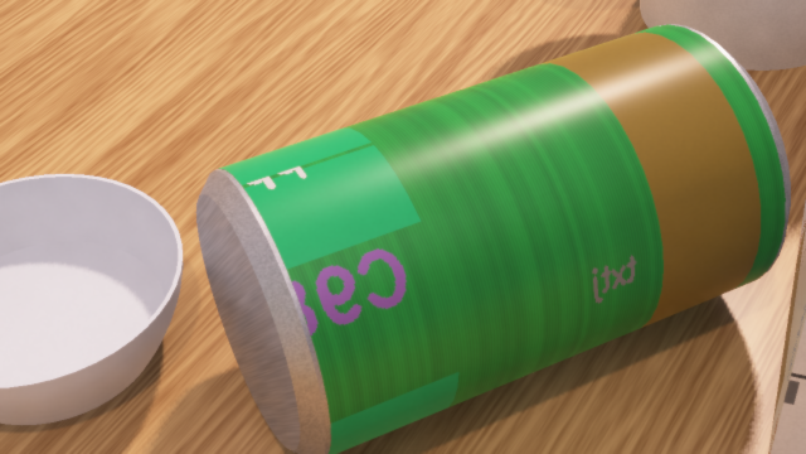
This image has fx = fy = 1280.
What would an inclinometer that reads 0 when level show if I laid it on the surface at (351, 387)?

77 deg.

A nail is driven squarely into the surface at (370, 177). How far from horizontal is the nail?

83 deg.

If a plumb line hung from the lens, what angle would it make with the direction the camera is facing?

48 deg.

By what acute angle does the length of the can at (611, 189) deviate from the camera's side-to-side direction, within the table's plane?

27 deg.

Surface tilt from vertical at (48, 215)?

21 deg.

